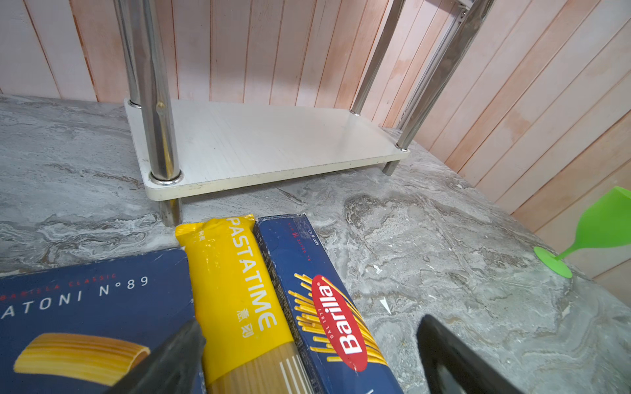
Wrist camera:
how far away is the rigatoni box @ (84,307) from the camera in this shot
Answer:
around 13.6 cm
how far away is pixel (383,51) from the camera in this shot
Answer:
around 48.5 cm
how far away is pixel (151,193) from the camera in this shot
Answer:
around 22.0 cm
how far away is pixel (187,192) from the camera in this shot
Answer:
around 23.8 cm
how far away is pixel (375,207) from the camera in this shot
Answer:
around 42.1 cm
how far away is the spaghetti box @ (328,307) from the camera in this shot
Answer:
around 20.9 cm
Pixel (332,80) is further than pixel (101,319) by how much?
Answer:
around 49.9 cm
